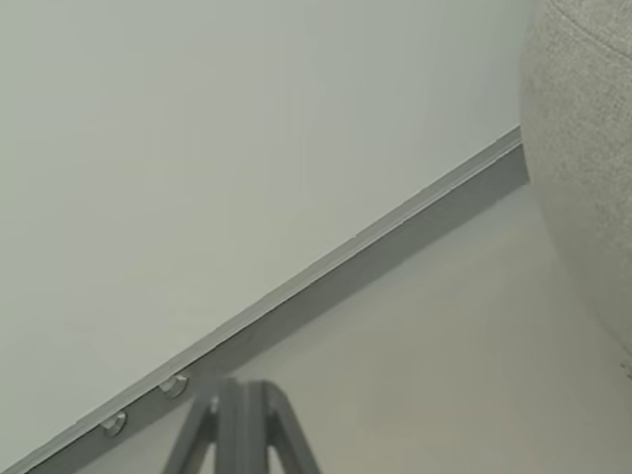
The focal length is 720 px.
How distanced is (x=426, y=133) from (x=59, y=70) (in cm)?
34.2

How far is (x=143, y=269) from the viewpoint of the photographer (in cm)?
71.9

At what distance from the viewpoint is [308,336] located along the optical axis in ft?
2.668

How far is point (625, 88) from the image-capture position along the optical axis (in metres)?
0.321

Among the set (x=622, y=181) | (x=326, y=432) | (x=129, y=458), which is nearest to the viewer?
(x=622, y=181)

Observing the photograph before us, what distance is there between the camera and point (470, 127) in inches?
28.66

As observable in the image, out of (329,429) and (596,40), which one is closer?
(596,40)

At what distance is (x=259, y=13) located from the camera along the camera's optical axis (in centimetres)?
62.4

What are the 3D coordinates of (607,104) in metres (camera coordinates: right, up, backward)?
(0.121, 0.054, -0.331)

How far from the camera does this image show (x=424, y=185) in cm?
75.1

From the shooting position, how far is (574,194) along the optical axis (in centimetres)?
37.7

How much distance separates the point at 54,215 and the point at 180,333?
0.194 m

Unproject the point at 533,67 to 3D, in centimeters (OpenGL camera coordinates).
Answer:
(10.9, 8.4, -39.9)

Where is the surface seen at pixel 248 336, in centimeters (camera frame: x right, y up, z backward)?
(-8.2, -12.2, -86.9)

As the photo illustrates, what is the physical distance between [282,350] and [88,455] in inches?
12.11

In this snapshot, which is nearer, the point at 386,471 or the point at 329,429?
the point at 386,471

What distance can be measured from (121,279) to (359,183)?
257 millimetres

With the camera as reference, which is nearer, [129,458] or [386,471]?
[386,471]

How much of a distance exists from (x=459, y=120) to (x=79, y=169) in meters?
0.358

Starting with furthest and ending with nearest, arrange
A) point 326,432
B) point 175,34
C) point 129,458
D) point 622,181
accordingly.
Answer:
point 129,458
point 326,432
point 175,34
point 622,181

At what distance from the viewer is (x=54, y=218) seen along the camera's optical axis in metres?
0.666

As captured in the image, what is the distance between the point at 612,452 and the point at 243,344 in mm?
444

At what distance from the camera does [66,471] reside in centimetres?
88.5
